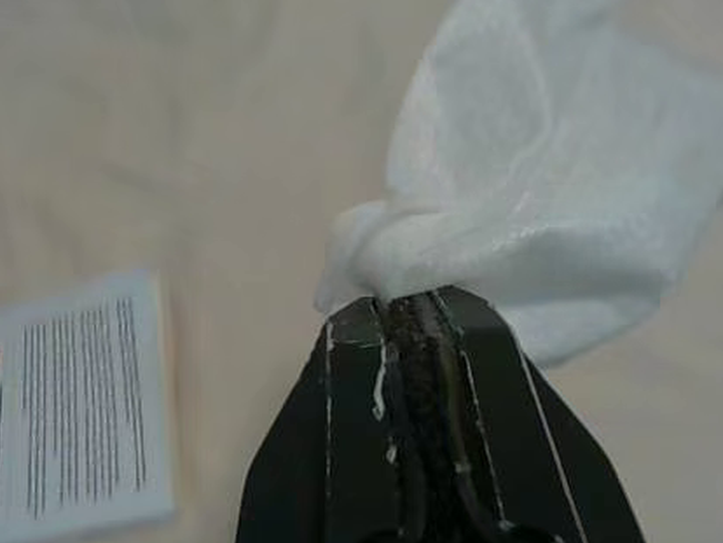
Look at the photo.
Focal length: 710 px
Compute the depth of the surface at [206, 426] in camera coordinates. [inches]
15.4
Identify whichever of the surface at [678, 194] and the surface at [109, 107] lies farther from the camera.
surface at [109, 107]
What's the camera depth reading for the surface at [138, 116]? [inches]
19.5
